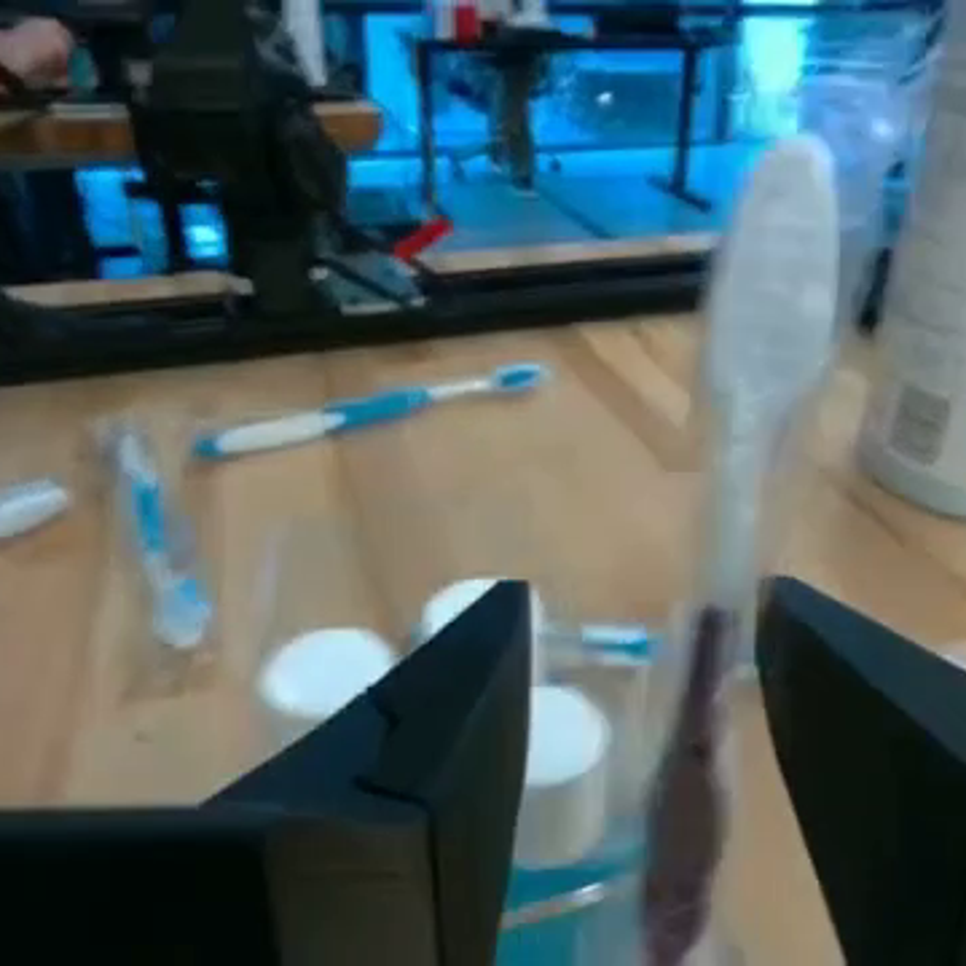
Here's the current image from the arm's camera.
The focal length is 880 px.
Query: From the camera's view, which of left or right makes the statement 'the light-blue toothbrush at (156, 527) lies to the ___ of the white cap at (328, 666)' true?
Result: Left
Query: To keep the light-blue toothbrush at (156, 527) from colliding with the white cap at (328, 666), which sideways direction in the image should it not be moved, right or left?
Result: Right
Query: If the light-blue toothbrush at (156, 527) gets picked up only if it is not farther from the camera than the white cap at (328, 666), does the light-blue toothbrush at (156, 527) get picked up?
Result: No
